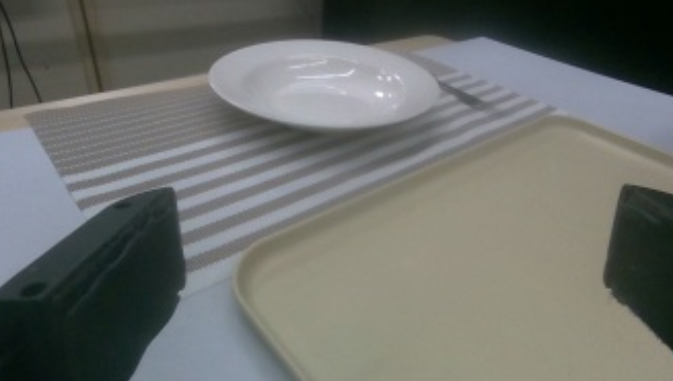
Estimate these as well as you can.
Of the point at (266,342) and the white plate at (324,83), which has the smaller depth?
Should be the point at (266,342).
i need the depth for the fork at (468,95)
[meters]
Close to 0.495 meters.
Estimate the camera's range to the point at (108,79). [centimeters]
143.6 centimeters or so.
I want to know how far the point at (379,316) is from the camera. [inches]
9.1 inches from the camera.
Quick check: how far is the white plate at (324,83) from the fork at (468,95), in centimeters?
About 16.3 centimeters, straight-line.
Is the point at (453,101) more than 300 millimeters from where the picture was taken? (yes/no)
Yes.
